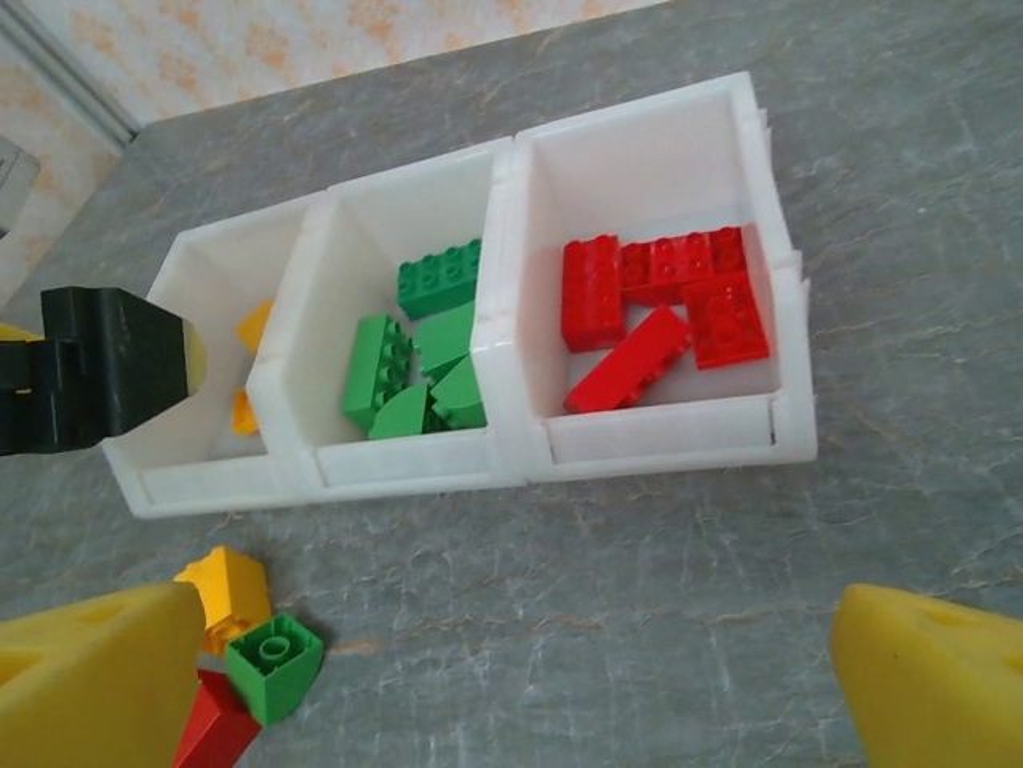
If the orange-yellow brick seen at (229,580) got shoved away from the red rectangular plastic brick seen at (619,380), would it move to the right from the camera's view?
no
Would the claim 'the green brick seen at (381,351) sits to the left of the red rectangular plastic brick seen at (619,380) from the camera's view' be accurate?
yes
